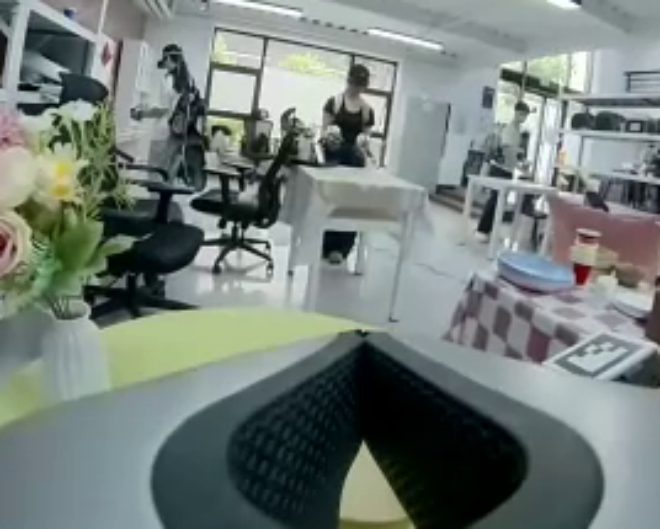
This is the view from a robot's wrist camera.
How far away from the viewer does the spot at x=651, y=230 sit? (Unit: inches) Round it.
Estimated at 43 inches.

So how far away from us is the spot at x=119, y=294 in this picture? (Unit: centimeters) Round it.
Close to 180 centimeters.

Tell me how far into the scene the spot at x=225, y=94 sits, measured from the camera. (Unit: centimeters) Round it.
Roughly 475 centimeters.

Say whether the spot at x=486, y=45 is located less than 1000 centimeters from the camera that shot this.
yes

